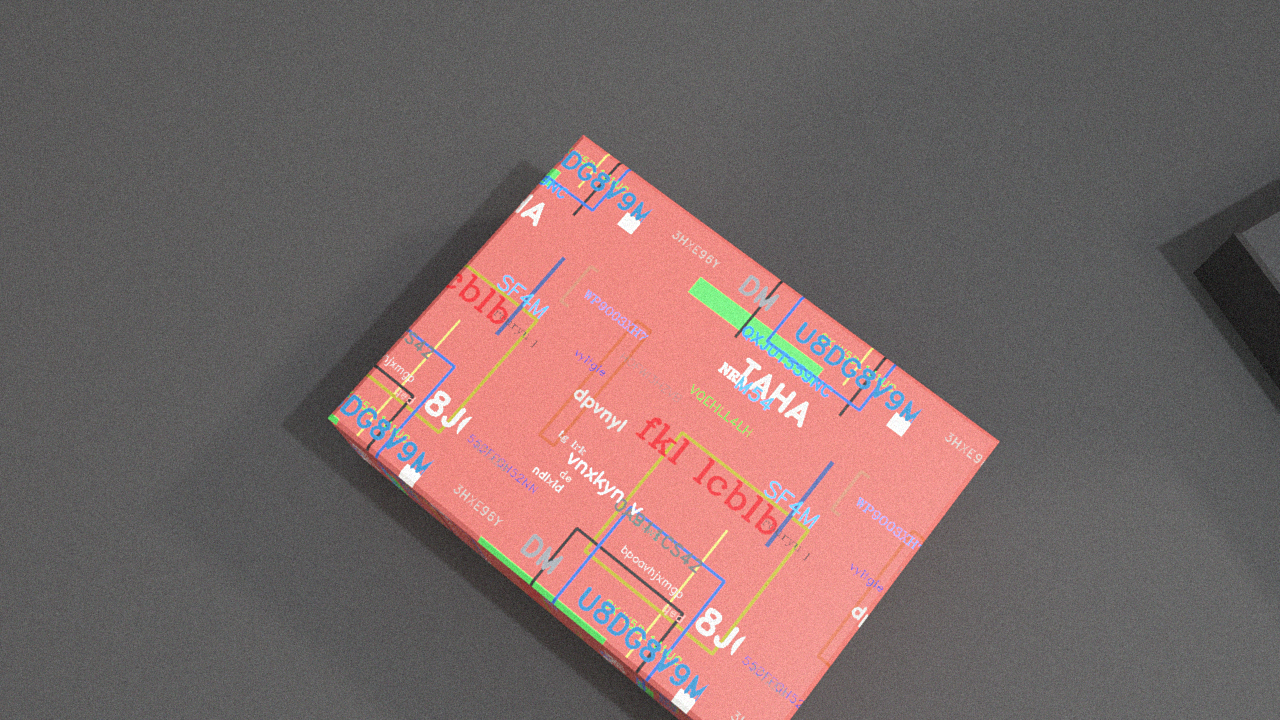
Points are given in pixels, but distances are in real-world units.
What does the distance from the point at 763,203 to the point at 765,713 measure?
0.101 m

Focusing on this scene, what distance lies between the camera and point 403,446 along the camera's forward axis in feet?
0.750

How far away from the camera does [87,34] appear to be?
0.283 metres

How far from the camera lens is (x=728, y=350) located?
0.765ft

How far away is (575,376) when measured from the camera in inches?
9.13

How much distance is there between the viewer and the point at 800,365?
23.2 centimetres

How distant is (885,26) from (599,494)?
0.119 m

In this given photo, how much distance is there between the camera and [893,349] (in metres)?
0.262

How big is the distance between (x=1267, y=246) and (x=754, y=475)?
100mm

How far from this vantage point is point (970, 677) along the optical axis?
24.4 cm

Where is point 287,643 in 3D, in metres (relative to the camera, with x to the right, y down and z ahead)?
(-0.062, 0.050, 0.247)

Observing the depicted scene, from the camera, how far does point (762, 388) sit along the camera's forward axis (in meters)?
0.231

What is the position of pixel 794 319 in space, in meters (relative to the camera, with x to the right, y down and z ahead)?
(0.026, -0.007, 0.235)

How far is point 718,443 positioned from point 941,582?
0.172 feet

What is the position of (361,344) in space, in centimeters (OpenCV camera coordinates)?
(-5.2, -0.3, 26.3)

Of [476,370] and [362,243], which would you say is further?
[362,243]

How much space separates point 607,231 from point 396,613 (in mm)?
77

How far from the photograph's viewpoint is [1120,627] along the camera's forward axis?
247 mm

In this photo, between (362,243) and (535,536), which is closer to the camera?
(535,536)

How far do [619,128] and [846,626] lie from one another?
110mm
